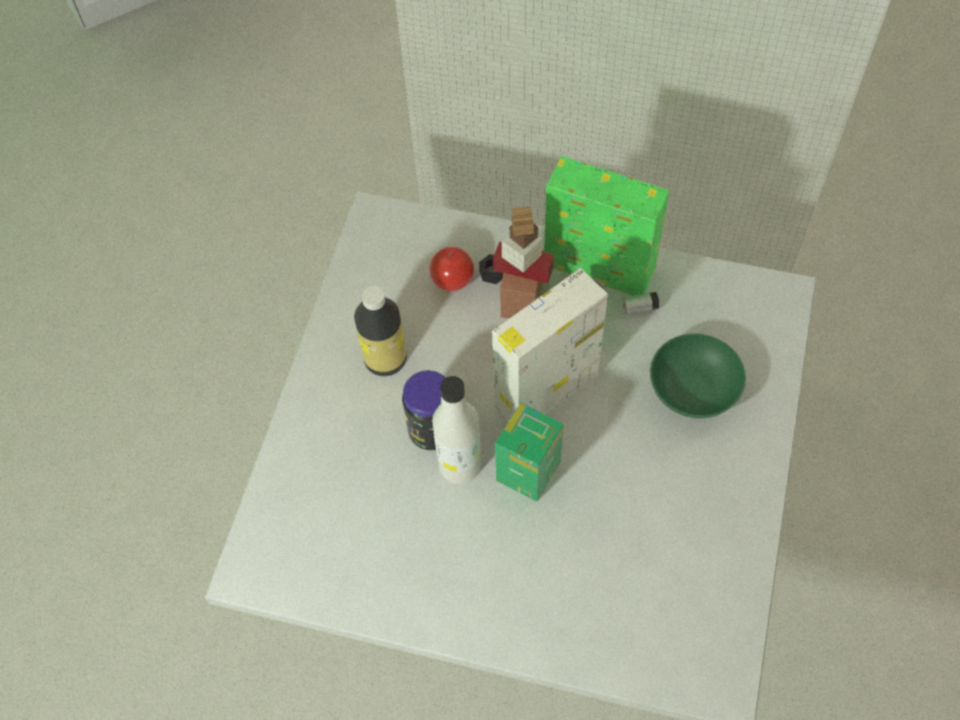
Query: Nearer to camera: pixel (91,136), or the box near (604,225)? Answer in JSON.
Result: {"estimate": "box near (604,225)"}
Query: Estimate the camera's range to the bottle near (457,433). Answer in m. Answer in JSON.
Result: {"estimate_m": 1.52}
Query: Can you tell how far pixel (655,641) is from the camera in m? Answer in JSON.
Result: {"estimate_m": 1.53}
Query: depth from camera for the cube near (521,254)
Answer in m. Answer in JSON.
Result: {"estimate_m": 1.65}
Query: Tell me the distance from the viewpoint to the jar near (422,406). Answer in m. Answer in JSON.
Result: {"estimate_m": 1.57}
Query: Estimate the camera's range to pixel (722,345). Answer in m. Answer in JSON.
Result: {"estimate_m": 1.70}
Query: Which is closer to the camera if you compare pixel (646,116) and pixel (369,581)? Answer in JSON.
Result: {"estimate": "pixel (369,581)"}
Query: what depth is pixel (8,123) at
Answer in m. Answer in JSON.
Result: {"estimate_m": 3.01}
